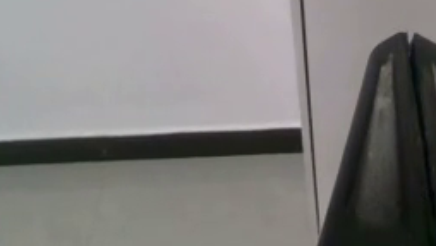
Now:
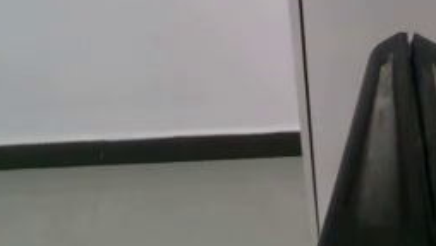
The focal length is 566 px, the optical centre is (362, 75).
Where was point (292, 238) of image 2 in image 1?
[292, 233]
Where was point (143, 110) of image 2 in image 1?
[145, 107]
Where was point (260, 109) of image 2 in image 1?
[260, 105]
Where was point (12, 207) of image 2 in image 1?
[15, 202]
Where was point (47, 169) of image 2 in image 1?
[49, 165]
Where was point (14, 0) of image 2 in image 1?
out of view
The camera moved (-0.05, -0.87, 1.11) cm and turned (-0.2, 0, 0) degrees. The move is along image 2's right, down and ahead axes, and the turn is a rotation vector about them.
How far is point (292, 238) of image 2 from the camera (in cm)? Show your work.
Match in image 1: (292, 233)
Lens distortion: small
With the camera's turn undone = (292, 233) rotated by (0.2, 0, 0) degrees = (292, 231)
Disparity in y = 231 − 238 = -7 px, too small to triangulate
Estimated depth ≈ 100.5 cm
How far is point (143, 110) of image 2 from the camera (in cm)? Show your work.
Match in image 1: (145, 107)
Lens distortion: small
With the camera's turn undone = (145, 107) rotated by (0.2, 0, 0) degrees = (145, 105)
Disparity in y = 105 − 110 = -5 px, too small to triangulate
Estimated depth ≈ 100.1 cm
